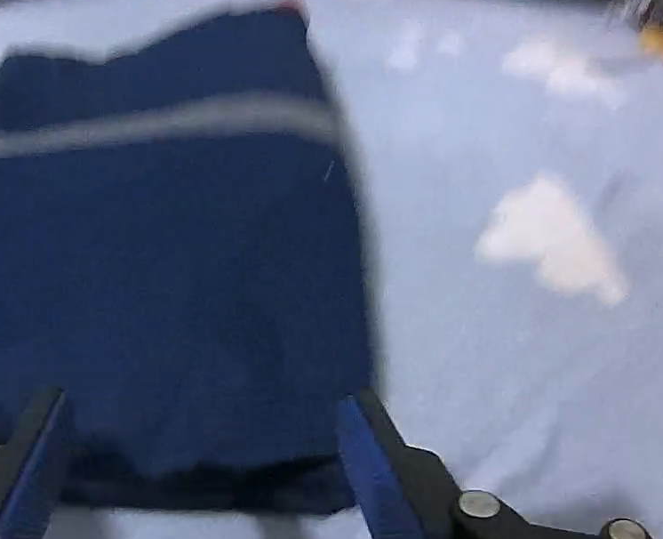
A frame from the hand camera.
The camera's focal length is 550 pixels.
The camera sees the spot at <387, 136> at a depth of 368 mm.
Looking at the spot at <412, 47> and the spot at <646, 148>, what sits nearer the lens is the spot at <646, 148>.
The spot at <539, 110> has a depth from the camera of 415 mm.
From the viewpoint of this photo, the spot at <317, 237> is 237 mm away.
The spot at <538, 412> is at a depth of 224 mm.
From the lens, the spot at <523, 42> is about 535 mm away.
